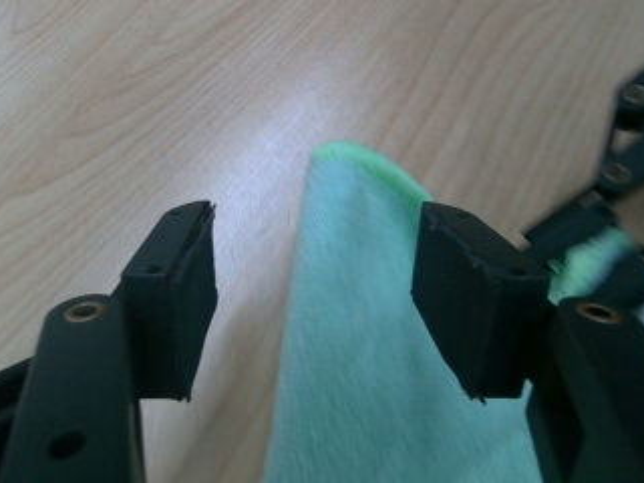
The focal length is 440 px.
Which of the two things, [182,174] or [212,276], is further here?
[182,174]

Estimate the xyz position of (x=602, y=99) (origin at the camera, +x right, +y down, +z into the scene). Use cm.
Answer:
(12.5, -6.3, 20.4)

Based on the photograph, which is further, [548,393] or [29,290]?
[29,290]

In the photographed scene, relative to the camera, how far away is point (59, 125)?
0.523 feet

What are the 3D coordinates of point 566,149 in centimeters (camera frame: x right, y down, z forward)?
(10.3, -3.9, 19.2)

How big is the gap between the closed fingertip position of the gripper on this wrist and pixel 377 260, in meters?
0.052

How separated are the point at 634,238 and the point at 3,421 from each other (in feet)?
0.700

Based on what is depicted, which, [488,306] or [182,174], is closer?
[488,306]

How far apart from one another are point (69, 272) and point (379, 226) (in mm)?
111

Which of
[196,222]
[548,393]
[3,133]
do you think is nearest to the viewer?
[548,393]

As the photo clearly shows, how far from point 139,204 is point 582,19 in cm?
22.2

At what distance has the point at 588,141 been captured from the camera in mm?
195

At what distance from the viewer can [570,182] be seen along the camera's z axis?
0.613 ft

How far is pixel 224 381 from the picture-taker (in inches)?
5.55

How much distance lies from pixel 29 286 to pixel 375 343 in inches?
4.66

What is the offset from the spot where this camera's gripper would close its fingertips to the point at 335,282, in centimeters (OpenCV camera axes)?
(0.3, 1.2, 4.2)

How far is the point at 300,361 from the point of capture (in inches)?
5.75

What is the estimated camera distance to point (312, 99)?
0.590 ft

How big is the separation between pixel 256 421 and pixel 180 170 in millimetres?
94

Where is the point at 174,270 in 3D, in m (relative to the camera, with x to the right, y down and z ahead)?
(-0.027, 0.005, 0.078)

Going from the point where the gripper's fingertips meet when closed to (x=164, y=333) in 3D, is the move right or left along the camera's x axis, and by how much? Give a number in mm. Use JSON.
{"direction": "left", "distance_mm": 30}

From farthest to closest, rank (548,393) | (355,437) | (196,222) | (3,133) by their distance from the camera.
(3,133) → (355,437) → (196,222) → (548,393)

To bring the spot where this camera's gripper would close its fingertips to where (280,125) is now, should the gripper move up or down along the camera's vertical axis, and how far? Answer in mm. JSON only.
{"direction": "up", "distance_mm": 48}

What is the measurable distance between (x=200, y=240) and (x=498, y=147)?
14.2 cm

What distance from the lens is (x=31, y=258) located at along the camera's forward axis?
0.469ft

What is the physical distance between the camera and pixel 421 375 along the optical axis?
5.69 inches

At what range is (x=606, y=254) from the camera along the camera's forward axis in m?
0.127
